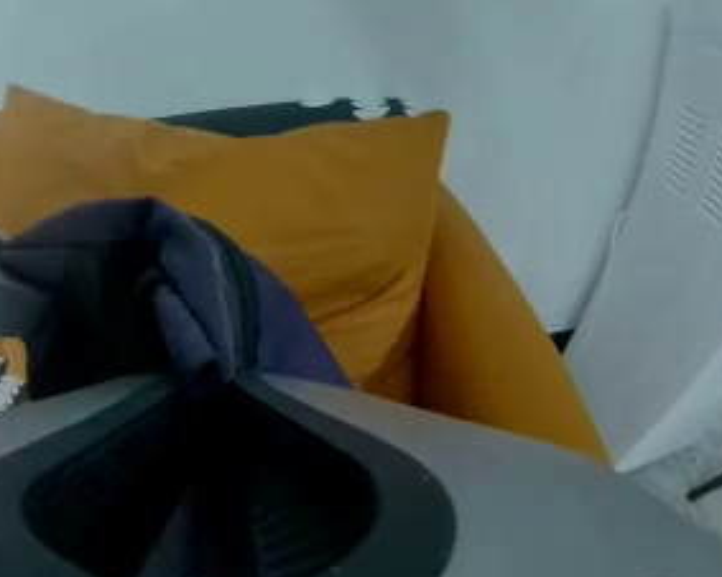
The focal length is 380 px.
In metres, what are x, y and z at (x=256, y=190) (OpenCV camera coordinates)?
(-0.095, -0.090, 0.345)

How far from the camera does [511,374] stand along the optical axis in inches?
14.06

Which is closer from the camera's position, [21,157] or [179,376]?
[179,376]

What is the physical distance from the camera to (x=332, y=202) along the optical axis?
14.13 inches

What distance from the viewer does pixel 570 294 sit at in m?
0.862

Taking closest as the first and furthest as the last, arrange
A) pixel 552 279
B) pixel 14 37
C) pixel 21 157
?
pixel 21 157 < pixel 14 37 < pixel 552 279

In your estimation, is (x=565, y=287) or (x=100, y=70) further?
(x=565, y=287)

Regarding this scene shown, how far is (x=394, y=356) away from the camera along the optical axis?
433mm

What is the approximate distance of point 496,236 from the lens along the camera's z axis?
709 mm

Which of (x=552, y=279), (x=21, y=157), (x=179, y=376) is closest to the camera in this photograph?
(x=179, y=376)

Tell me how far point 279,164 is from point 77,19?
0.367m

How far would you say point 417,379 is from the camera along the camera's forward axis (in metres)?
0.455

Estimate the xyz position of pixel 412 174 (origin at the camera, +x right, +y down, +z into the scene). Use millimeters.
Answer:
(54, -111, 389)

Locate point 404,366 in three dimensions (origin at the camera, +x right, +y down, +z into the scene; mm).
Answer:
(47, 83, 443)

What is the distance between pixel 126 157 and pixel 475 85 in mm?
475

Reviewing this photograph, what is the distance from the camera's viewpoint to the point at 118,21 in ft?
1.149

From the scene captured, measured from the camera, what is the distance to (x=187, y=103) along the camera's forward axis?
0.452 m

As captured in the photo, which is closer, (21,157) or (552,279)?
(21,157)

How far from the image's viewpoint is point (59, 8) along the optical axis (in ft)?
1.026

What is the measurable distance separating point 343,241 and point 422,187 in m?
0.101

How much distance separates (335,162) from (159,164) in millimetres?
177

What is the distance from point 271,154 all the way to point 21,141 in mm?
277

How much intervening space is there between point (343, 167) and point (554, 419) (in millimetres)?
283
